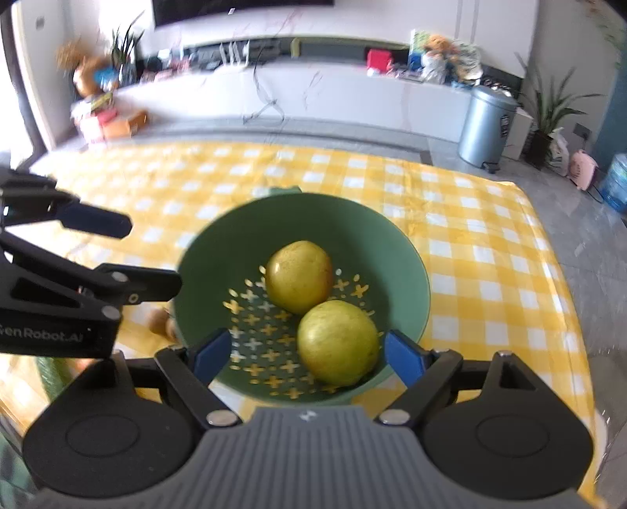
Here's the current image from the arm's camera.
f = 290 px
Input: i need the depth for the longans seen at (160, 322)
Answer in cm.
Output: 25.6 cm
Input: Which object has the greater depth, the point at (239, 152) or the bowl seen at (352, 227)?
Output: The point at (239, 152)
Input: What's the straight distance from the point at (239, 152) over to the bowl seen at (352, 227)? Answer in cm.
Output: 32.2 cm
